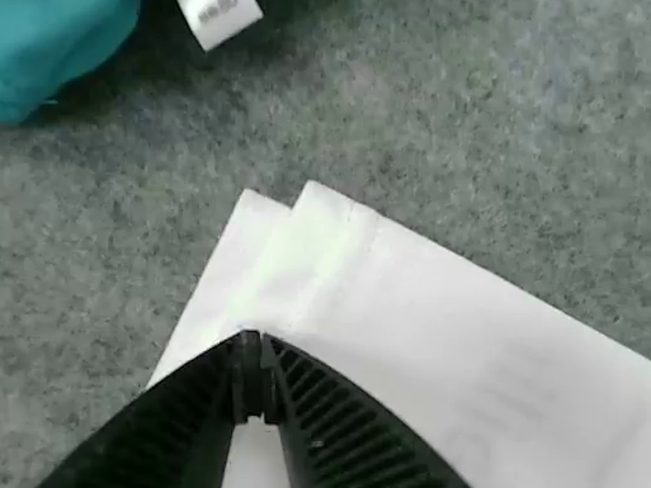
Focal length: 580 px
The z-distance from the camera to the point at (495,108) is 15 cm.
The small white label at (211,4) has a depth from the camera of 11 cm.
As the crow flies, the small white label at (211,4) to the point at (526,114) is 9 cm.
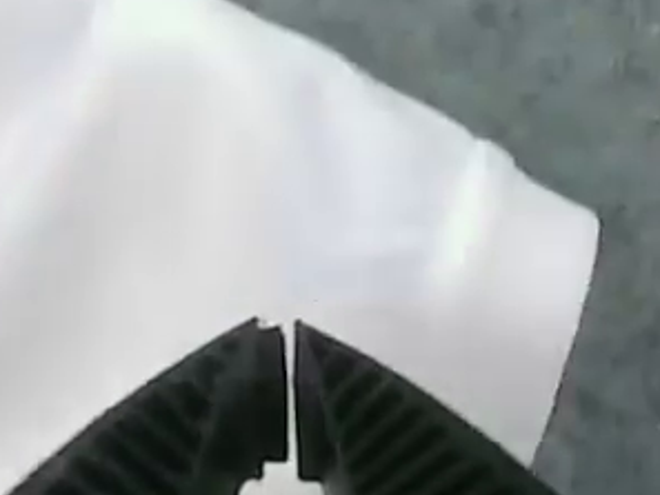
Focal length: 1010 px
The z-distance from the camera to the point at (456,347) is 19 cm.
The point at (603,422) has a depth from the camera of 20 cm.
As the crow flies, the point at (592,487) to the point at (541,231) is 5 cm.
